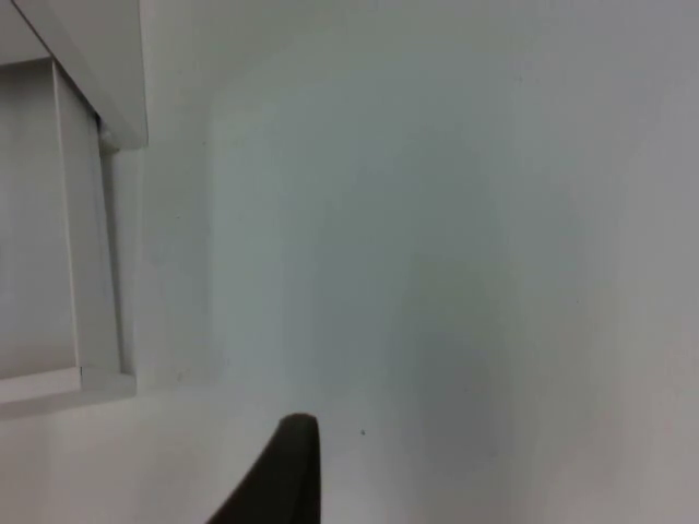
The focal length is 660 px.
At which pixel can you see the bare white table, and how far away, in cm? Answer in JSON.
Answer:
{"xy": [437, 274], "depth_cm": 40.2}

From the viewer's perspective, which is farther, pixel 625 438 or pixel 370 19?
pixel 370 19

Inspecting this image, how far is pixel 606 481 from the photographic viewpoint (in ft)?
1.169

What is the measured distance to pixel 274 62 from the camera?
1.514 ft

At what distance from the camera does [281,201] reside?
0.425m

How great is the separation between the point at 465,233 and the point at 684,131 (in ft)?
0.511

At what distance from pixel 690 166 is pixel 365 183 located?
20.2 cm

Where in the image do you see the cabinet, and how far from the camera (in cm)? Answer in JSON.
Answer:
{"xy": [76, 197], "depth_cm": 36.7}

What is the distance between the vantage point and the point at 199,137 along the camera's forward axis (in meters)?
0.444

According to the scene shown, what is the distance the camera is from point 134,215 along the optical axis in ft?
1.399

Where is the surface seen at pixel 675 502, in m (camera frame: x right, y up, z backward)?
(0.171, -0.116, -0.351)

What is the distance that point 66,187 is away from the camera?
1.164ft

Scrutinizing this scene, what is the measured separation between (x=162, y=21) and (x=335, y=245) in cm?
21.6

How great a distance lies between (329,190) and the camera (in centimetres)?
42.6

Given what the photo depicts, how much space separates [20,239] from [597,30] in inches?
15.93

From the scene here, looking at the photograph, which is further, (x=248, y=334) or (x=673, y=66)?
(x=673, y=66)

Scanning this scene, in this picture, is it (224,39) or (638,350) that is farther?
(224,39)

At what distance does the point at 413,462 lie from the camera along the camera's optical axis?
36.5 centimetres

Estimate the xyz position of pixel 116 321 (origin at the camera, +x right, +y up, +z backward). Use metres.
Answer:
(-0.140, -0.024, -0.403)
